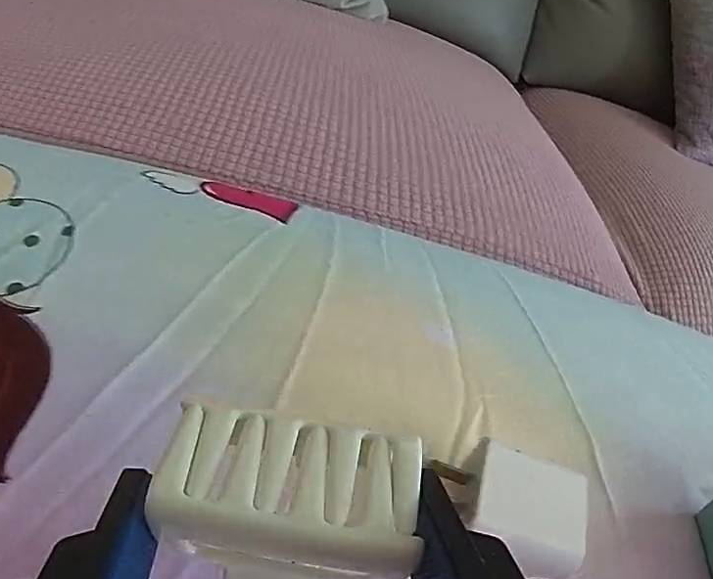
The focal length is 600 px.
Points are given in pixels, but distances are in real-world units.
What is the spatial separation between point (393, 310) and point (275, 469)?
0.550ft

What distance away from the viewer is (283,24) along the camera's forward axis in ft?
1.781

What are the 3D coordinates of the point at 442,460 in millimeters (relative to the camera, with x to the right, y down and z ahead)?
(32, 61, 209)

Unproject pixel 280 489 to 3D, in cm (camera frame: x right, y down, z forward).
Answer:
(-1.2, 3.4, 9.7)

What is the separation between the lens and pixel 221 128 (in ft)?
1.193

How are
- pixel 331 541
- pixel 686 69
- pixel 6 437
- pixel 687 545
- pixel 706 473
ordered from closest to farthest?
pixel 331 541 → pixel 6 437 → pixel 687 545 → pixel 706 473 → pixel 686 69

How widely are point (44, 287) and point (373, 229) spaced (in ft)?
0.563

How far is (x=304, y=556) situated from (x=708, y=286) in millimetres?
473

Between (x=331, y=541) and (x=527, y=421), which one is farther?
(x=527, y=421)

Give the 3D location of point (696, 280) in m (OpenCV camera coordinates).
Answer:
(0.289, -0.012, 0.451)

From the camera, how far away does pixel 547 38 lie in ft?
2.691

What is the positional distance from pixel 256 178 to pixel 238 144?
32 millimetres

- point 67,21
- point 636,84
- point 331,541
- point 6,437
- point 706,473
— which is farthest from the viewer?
point 636,84

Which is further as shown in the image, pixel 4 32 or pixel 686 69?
pixel 686 69

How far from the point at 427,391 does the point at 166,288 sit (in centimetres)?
11.1

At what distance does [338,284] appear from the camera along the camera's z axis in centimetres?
26.5

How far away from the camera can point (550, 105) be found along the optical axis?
31.04 inches

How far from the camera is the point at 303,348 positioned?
22.9cm

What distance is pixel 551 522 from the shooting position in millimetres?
174

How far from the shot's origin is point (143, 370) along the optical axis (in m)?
0.197

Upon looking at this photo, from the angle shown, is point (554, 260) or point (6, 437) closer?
point (6, 437)

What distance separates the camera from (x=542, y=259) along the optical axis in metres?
0.388

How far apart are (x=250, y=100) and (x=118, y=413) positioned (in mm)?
280
